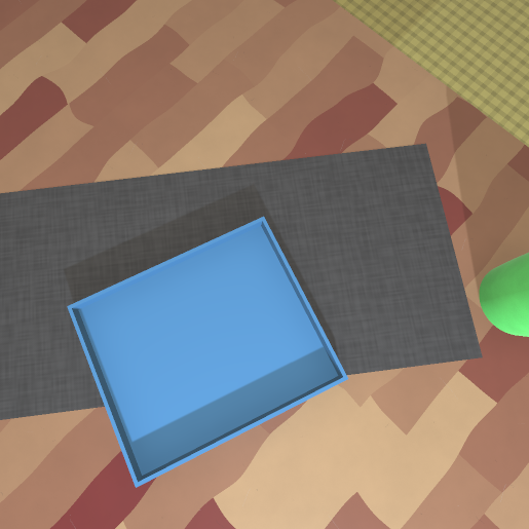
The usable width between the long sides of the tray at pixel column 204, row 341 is 19.2 centimetres.
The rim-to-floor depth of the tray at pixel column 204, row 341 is 2.0 centimetres.
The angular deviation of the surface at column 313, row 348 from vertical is 90 degrees.
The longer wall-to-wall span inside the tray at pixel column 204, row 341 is 23.5 centimetres.
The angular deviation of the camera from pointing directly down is 13 degrees.
